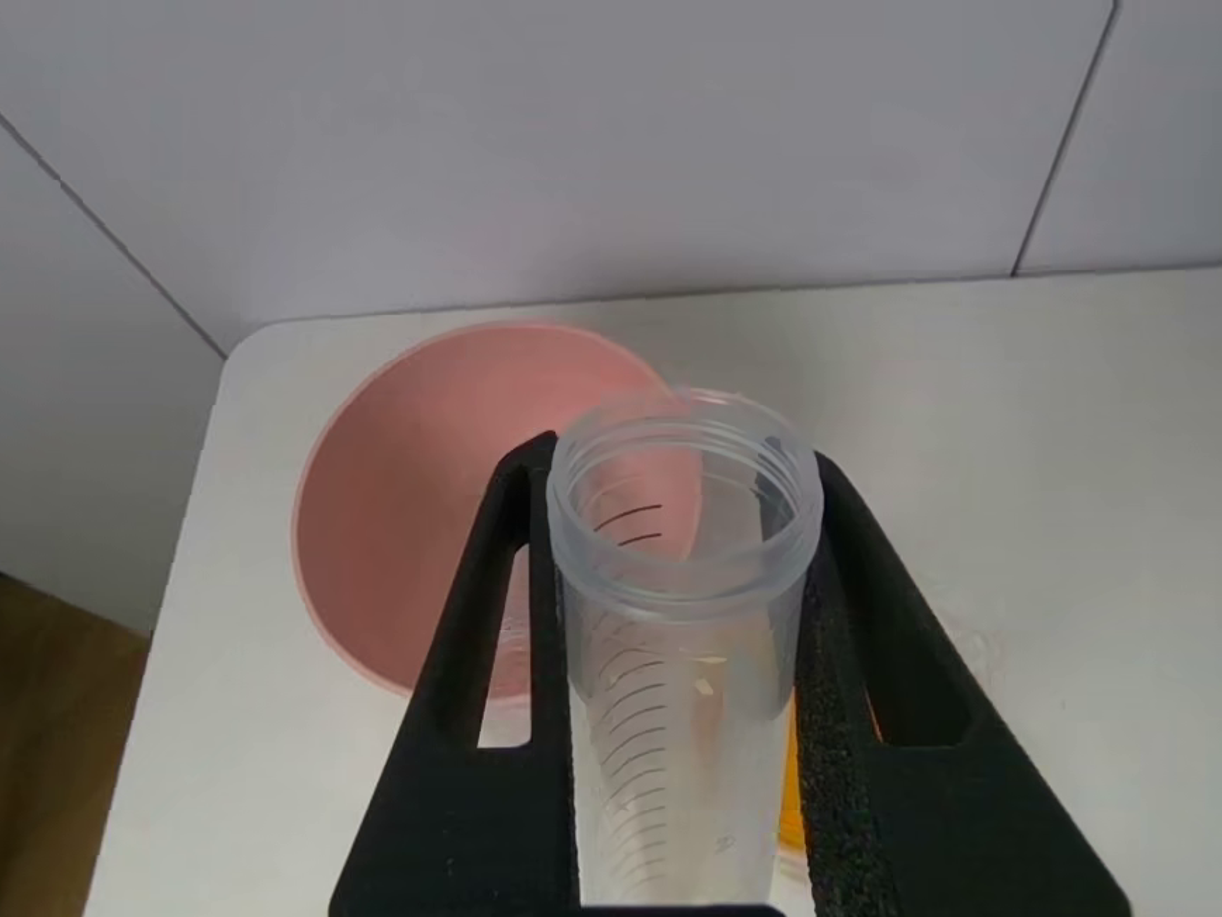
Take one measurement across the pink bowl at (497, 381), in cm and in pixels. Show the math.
Real size ≈ 14.3 cm
Opposite edges: (315, 621), (559, 325)
Size in the image = √((559 − 315)² + (621 − 325)²) = 384 px
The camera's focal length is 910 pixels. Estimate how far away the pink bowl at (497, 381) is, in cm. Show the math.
Distance from the camera = focal length × real size / size in the image = 910 × 14.3 / 384 = 33.9 cm
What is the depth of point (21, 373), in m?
0.516
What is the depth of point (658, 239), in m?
0.403
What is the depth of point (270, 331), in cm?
47.6
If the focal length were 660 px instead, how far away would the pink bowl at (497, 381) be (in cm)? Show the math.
Distance from the camera = focal length × real size / size in the image = 660 × 14.3 / 384 = 24.6 cm
